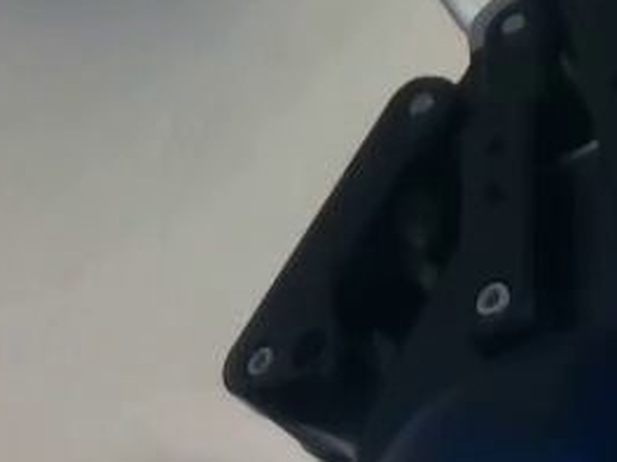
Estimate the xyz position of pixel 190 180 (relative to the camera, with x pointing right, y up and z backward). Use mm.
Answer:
(-52, 22, -624)

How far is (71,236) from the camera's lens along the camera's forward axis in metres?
0.606

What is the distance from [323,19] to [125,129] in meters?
0.100

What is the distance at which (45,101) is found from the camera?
1.877 ft

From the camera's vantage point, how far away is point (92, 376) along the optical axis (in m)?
0.643

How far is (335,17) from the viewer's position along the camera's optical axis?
24.54 inches

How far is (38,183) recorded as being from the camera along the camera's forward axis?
58.7cm

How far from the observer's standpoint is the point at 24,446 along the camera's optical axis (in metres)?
0.641

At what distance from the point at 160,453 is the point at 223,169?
145mm

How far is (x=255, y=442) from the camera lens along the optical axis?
0.711 m

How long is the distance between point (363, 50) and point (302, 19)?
0.123ft

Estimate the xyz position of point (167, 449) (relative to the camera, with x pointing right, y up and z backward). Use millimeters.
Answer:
(-66, -102, -683)

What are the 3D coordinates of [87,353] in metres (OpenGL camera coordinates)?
(-0.096, -0.053, -0.636)

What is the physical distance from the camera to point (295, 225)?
0.664 metres

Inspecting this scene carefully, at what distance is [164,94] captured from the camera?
1.961 ft

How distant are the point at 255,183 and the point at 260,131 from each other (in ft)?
0.082
